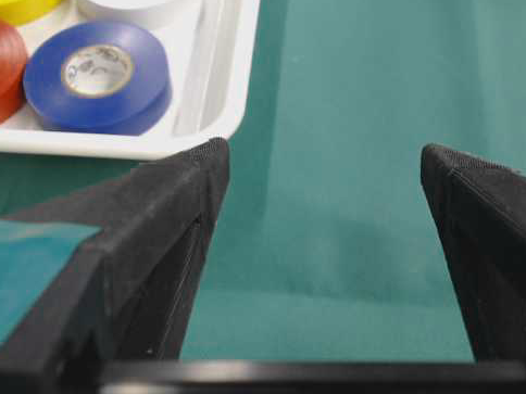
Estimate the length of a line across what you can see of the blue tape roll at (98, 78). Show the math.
True size ~ 7.5 cm
Opposite edges: (24, 78), (168, 78)
Size in pixels = 168 - 24 = 144 px
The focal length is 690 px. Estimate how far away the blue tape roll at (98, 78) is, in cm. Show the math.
Depth = focal length * true size / size in pixels = 690 * 7.5 / 144 = 35.9 cm
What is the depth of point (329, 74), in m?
0.401
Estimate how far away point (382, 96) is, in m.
0.393
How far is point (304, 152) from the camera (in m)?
0.366
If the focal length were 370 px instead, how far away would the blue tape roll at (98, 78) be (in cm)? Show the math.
Depth = focal length * true size / size in pixels = 370 * 7.5 / 144 = 19.3 cm
